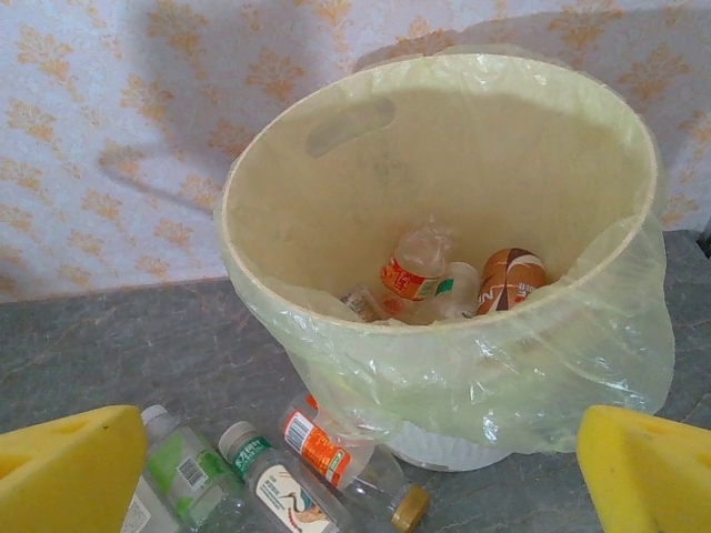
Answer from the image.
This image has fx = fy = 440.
### Seen from the wrist camera, should the robot steer its gripper left or right to approach the green-label bottle at [182, 472]?
a: right
b: left
b: left

### Between the green-label bottle at [182, 472] and the orange-label bottle at [346, 460], which has the smaller pixel column number, counting from the image's left edge: the green-label bottle at [182, 472] or the orange-label bottle at [346, 460]?
a: the green-label bottle
b: the orange-label bottle
a: the green-label bottle

